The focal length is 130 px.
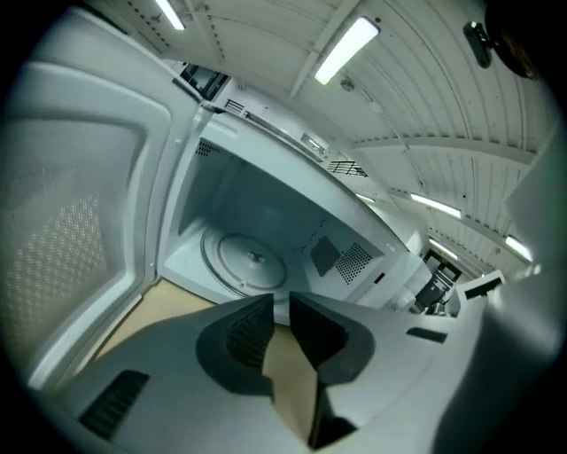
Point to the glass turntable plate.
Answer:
(252, 260)

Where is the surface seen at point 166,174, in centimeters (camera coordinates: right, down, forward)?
(-11.2, -5.2, 10.0)

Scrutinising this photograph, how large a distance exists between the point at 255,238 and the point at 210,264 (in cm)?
18.2

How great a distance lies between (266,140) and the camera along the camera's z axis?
105mm

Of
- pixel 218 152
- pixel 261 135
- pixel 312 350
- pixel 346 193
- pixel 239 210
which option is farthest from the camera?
pixel 239 210

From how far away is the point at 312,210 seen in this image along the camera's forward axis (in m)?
0.410

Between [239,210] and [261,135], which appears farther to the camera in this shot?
[239,210]

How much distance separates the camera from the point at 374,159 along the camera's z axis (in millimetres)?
2836

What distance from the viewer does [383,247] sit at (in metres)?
0.161

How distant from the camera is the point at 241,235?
0.350 metres

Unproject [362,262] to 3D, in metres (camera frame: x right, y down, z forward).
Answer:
(0.139, 0.060, 0.207)

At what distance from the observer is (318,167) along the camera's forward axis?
117mm

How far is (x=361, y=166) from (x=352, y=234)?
3.925m

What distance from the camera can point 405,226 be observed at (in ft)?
11.365

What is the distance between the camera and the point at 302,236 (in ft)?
1.412

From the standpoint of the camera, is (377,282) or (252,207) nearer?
(377,282)

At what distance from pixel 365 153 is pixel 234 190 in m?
3.899

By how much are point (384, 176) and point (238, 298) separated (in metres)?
4.620
